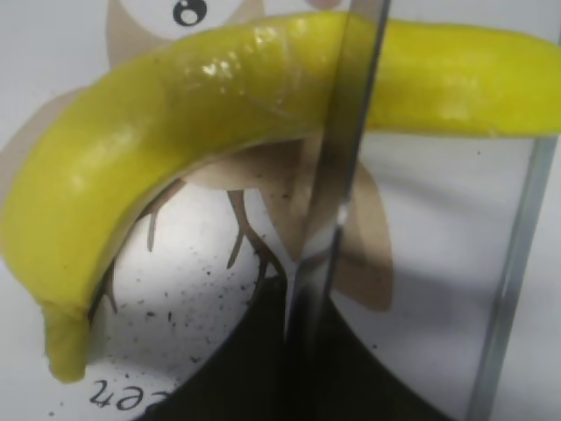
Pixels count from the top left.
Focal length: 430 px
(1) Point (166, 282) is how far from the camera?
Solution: 127 mm.
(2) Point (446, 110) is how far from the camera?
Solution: 105 mm.
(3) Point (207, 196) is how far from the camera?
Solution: 126 mm.
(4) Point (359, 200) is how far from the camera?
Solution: 131 mm.
